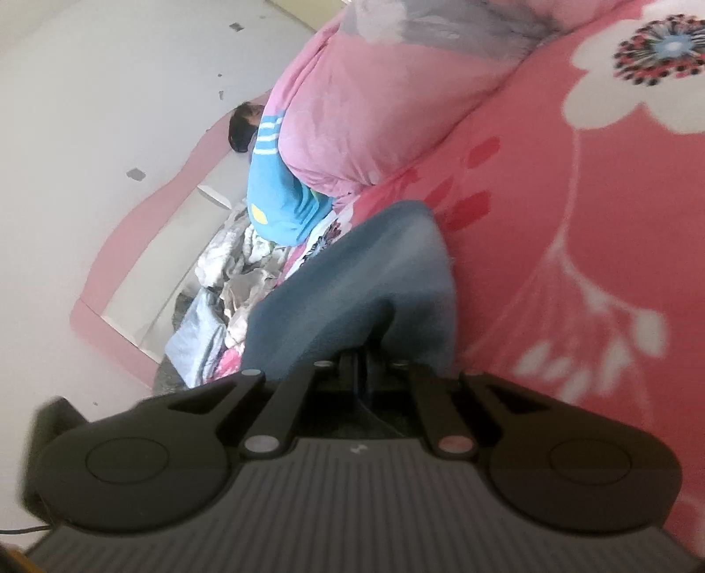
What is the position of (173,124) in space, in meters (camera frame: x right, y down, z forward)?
(-0.862, -0.688, 1.249)

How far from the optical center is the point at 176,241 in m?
1.098

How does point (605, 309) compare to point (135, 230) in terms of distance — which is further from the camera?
point (135, 230)

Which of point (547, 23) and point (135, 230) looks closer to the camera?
point (547, 23)

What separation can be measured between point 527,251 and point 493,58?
311 millimetres

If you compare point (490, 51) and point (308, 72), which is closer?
point (490, 51)

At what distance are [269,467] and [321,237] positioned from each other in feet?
2.060

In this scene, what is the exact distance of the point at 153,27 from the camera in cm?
124.7

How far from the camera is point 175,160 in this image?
1.223m

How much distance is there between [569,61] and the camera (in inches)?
9.36

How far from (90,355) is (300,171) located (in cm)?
100.8

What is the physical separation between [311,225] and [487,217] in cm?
52.1

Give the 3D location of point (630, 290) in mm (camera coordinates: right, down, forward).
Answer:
(108, 8, 97)

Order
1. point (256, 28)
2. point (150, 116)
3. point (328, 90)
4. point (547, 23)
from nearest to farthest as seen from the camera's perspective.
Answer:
point (547, 23), point (328, 90), point (150, 116), point (256, 28)

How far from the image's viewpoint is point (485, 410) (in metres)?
0.068

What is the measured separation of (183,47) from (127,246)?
122.2cm

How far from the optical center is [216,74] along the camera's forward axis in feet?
4.690

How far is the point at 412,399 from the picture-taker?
77 millimetres

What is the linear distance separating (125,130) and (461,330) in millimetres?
1603

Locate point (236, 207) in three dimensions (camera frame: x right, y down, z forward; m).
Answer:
(-0.468, -0.246, 1.193)

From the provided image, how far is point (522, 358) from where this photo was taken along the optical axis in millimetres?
128

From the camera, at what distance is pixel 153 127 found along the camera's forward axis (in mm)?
1192

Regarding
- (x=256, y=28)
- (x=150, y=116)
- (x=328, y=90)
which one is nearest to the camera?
(x=328, y=90)
